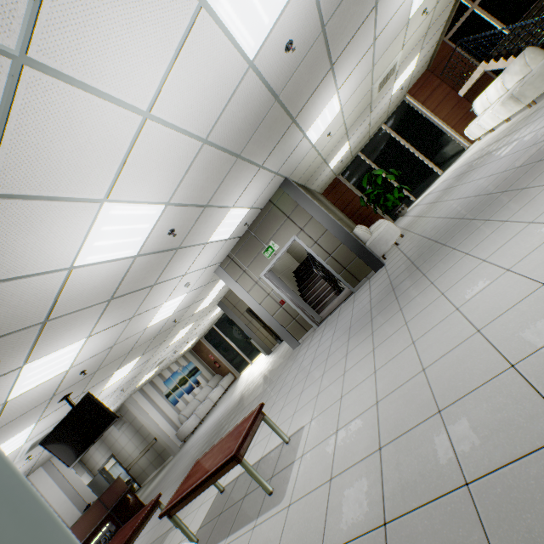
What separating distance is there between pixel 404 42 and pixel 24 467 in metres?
14.9

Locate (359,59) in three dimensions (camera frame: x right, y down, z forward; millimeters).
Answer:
(1673, -4072, 5223)

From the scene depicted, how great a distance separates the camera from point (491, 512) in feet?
3.63

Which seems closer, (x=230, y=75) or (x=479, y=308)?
(x=479, y=308)

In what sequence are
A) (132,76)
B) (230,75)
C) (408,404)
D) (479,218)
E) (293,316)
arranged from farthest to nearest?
1. (293,316)
2. (479,218)
3. (230,75)
4. (132,76)
5. (408,404)

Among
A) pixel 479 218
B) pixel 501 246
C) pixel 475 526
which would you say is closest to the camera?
pixel 475 526

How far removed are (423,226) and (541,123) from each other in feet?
8.29

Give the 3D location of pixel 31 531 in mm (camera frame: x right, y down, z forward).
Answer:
(-355, 384, 402)

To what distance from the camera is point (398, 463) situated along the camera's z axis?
168 cm

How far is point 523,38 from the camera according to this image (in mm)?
7410

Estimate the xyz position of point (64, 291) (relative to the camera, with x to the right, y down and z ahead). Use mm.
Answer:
(-2640, 254, 3455)

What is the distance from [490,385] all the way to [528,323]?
1.60 ft

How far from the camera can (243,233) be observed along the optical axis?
7629 mm

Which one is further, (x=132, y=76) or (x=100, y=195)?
(x=100, y=195)

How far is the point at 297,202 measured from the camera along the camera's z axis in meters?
6.98

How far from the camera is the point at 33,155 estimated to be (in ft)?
6.66

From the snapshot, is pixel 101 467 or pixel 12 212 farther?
pixel 101 467

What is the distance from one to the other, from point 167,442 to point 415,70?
57.9ft

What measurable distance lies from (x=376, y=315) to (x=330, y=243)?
122 inches

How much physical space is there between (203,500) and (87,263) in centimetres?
389

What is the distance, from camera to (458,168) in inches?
344

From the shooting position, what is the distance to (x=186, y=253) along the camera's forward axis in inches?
220

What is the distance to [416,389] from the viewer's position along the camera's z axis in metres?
2.08
